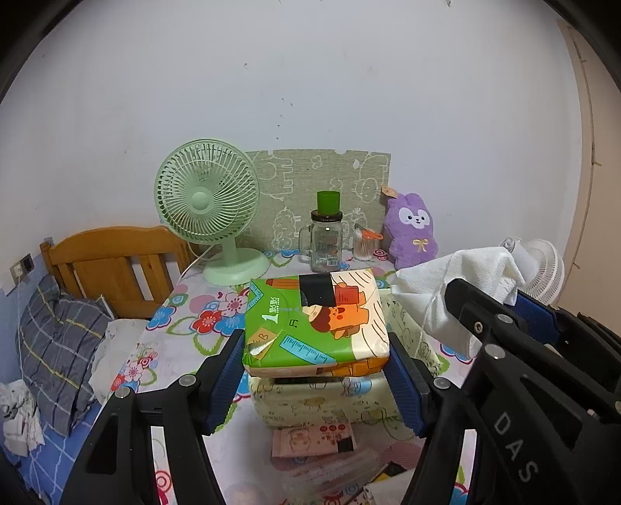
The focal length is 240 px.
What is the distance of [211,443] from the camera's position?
216 mm

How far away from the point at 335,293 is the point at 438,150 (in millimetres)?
669

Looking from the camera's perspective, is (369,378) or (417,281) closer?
(417,281)

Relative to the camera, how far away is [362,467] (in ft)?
0.631

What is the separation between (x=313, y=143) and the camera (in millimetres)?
555

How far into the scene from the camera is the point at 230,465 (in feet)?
0.635

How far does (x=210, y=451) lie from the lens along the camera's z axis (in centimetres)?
20.6

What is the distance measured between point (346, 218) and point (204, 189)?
402 millimetres

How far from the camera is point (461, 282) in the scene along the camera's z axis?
0.102 metres

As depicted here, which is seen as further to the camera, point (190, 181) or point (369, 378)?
point (190, 181)

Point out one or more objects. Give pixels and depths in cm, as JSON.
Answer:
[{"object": "box", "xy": [322, 400], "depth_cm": 20.6}, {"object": "tissue pack", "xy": [315, 319], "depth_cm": 11.3}]

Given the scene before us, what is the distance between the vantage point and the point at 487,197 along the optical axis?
24.66 inches

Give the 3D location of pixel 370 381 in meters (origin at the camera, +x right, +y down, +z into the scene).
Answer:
(0.053, 0.102, 0.201)

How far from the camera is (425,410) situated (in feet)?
0.204

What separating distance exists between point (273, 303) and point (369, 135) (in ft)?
1.939

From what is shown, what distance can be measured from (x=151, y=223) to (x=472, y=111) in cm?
106.7

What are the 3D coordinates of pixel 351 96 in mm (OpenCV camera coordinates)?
(98, -451, 491)
